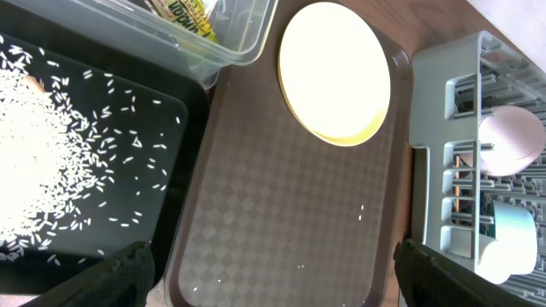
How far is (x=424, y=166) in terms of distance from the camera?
0.438 m

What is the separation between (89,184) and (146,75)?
108 millimetres

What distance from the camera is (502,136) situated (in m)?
0.433

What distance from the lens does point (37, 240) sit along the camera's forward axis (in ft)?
0.737

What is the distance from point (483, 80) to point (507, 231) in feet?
0.827

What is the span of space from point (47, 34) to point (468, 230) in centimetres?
49.9

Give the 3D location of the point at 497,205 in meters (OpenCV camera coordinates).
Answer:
(0.346, 0.080, 0.436)

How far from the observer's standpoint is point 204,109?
28.3 cm

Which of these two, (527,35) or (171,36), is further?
(527,35)

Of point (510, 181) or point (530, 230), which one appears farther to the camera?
point (510, 181)

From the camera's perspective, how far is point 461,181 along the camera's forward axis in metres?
0.390

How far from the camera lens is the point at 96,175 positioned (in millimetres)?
246

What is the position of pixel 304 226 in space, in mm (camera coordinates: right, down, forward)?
(38, 89, 349)

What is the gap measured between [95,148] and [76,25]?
9.8 centimetres

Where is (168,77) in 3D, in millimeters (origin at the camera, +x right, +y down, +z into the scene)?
(-97, -71, 266)

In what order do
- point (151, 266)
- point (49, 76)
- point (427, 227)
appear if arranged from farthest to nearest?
point (427, 227), point (49, 76), point (151, 266)

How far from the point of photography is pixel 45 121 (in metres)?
0.231

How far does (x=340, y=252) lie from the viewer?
1.228 ft

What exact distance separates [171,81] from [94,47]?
65 millimetres

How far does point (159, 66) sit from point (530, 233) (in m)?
0.551

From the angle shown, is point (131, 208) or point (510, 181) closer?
point (131, 208)

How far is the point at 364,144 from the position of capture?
0.407 meters

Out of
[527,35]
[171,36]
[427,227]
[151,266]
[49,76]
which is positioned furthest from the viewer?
[527,35]
